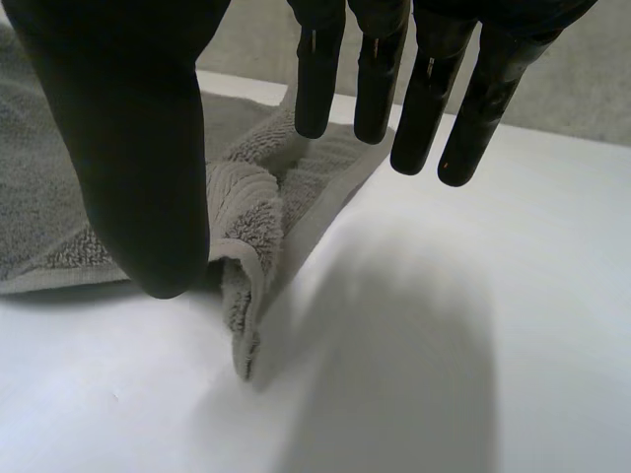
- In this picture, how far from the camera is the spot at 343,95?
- 701 millimeters
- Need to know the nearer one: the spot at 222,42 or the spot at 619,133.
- The spot at 619,133
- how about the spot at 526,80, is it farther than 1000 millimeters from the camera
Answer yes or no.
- No
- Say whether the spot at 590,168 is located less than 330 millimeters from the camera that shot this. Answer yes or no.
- No
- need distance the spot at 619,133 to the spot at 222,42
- 695 millimeters
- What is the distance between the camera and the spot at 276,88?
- 715 millimeters
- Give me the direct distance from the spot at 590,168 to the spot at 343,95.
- 401 millimeters
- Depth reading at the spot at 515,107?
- 618 millimeters
